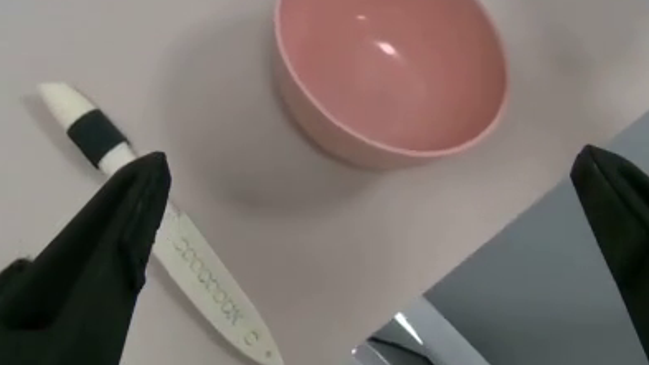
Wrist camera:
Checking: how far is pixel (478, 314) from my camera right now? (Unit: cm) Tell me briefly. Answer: Depth: 103.7 centimeters.
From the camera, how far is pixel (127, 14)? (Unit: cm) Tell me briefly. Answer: About 33.7 centimeters from the camera.
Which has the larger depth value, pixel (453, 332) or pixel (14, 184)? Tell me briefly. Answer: Probably pixel (453, 332).
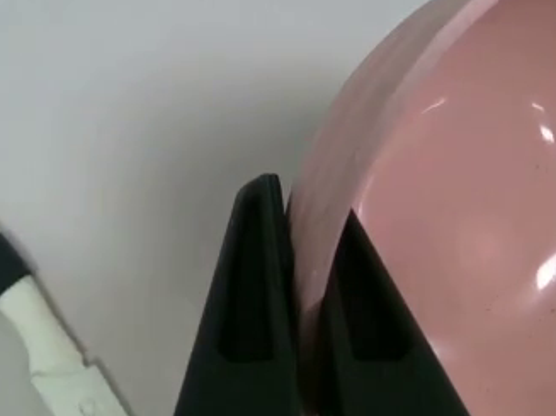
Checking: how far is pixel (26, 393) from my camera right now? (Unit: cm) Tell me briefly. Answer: Depth: 24.8 centimeters.
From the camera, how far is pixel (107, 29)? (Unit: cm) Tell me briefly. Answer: About 32.8 centimeters from the camera.
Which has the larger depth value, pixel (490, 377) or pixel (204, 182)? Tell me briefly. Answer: Probably pixel (204, 182).
